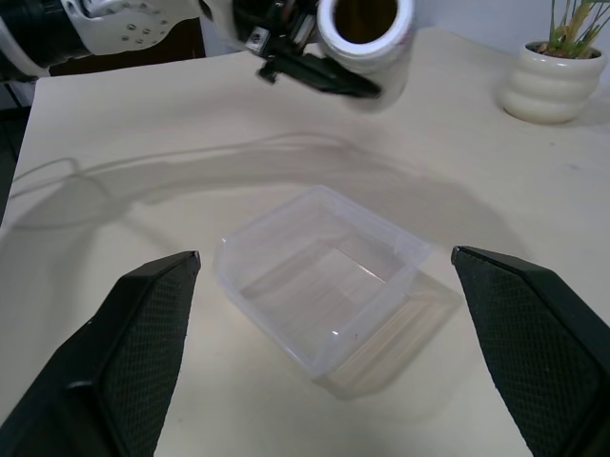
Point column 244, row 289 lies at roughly 0.262 m from the camera.
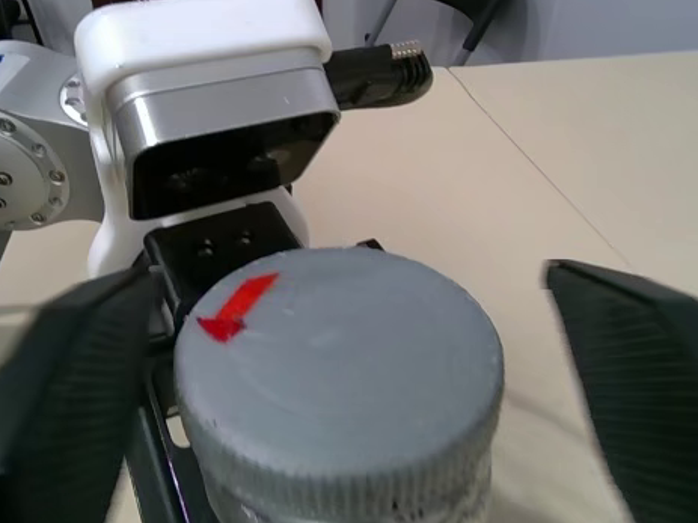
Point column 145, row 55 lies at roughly 0.098 m from the camera.
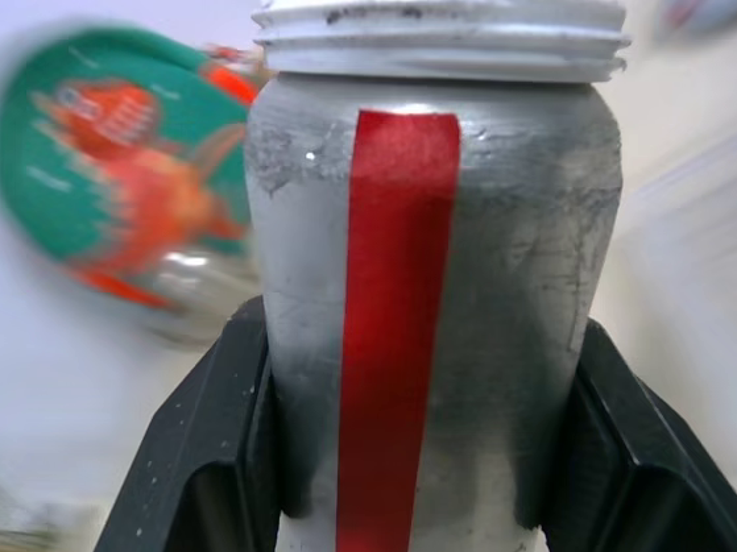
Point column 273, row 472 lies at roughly 0.070 m from the camera.
